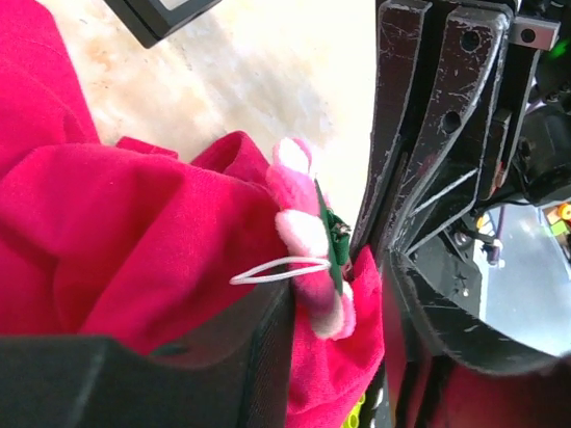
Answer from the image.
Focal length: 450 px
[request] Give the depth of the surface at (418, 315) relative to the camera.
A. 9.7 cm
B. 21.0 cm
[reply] A.
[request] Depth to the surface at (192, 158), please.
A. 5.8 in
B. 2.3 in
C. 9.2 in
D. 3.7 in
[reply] C.
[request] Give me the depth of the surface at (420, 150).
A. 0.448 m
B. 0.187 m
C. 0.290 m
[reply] B.
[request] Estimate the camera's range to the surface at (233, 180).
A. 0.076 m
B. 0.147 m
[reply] B.
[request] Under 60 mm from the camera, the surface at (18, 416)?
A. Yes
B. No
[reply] A.
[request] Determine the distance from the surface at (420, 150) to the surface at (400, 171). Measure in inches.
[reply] 0.5 in
